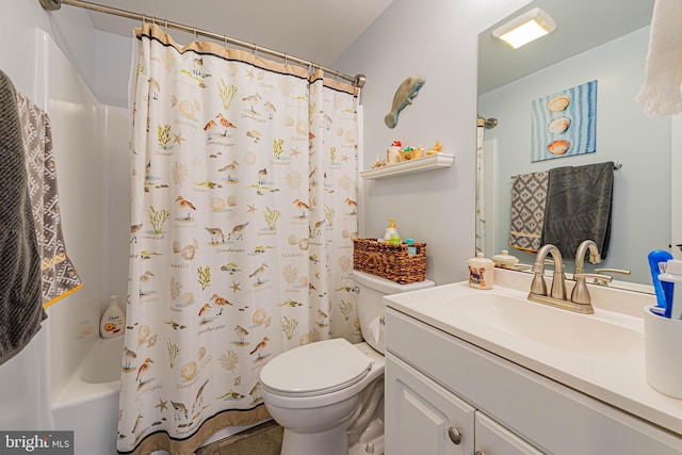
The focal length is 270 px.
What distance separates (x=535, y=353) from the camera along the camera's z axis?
0.56m

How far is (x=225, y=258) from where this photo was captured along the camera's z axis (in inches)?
54.5

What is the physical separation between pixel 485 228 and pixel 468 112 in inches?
20.5

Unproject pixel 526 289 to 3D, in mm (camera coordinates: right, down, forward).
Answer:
(691, 230, 1013)

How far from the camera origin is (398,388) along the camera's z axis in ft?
2.96

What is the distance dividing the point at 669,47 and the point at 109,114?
8.49ft

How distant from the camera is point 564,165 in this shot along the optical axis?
0.92 meters

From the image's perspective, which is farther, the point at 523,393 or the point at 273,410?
the point at 273,410

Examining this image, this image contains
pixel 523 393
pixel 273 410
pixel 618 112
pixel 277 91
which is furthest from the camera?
pixel 277 91

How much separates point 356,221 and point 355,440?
3.91 ft

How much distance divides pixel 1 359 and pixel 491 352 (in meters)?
0.99

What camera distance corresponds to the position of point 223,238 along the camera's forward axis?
1.38 meters

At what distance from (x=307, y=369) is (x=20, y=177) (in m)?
1.06

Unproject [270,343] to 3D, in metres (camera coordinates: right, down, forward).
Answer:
(-0.39, 0.64, 1.49)

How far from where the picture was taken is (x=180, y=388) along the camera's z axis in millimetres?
1243

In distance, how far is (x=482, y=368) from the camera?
0.64 meters

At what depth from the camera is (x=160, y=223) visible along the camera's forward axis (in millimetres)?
1255

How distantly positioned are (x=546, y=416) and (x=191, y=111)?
5.31 feet

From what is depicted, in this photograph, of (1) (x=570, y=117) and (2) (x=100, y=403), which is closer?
(1) (x=570, y=117)

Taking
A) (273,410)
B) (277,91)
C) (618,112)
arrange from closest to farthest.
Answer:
(618,112), (273,410), (277,91)

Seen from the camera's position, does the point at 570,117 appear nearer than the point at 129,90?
Yes

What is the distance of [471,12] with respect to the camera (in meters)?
1.20

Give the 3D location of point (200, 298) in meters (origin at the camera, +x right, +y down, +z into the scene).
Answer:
(-0.67, 0.34, 1.31)
